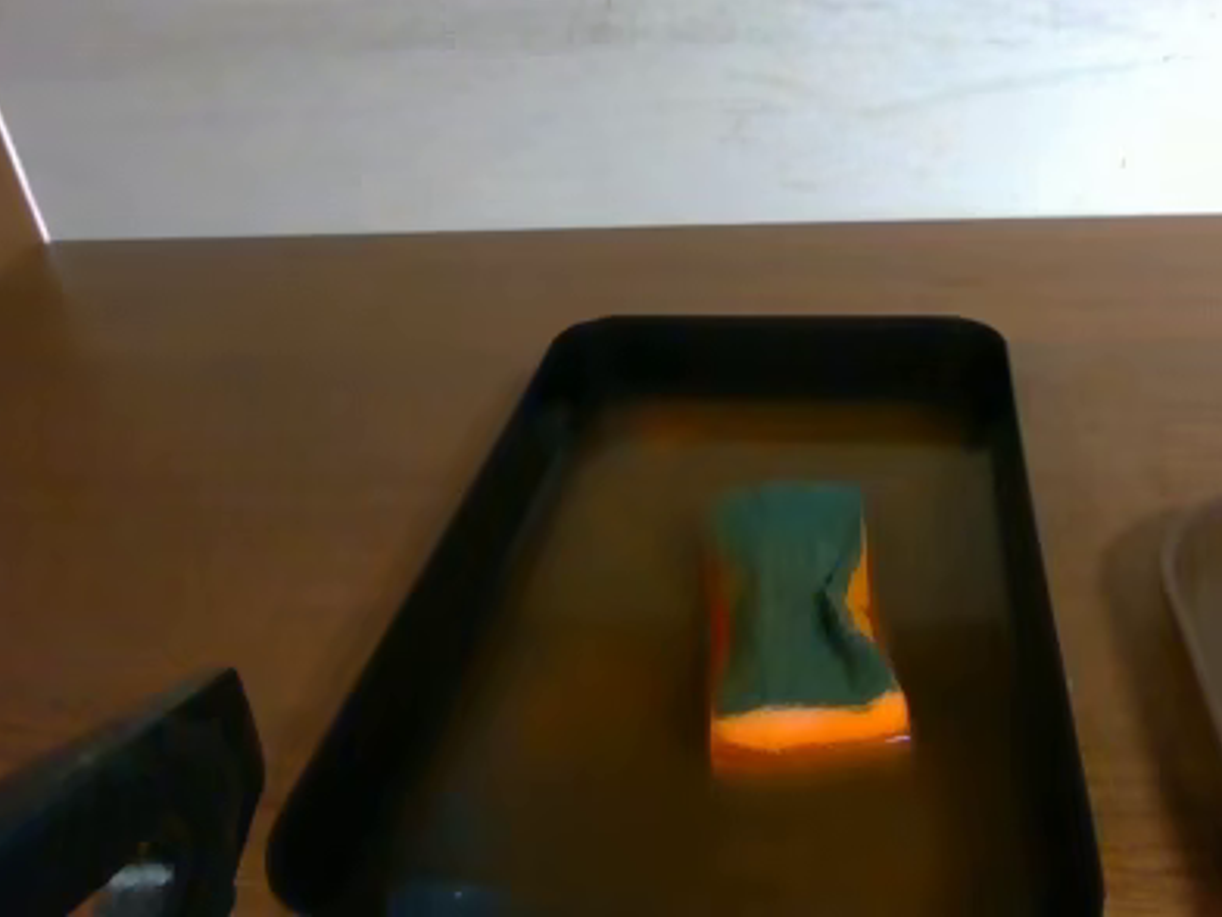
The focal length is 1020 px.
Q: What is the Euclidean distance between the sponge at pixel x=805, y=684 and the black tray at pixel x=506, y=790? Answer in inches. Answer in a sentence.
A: Taking depth into account, the sponge at pixel x=805, y=684 and the black tray at pixel x=506, y=790 are 3.5in apart.
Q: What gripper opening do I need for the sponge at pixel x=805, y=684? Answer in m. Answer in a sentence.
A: For the sponge at pixel x=805, y=684, the width is 0.048m.
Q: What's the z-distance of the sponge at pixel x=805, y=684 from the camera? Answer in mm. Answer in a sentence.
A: Along the camera's viewing axis, the sponge at pixel x=805, y=684 is 283mm out.
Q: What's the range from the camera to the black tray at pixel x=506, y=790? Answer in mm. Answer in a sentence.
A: The black tray at pixel x=506, y=790 has a depth from the camera of 282mm.
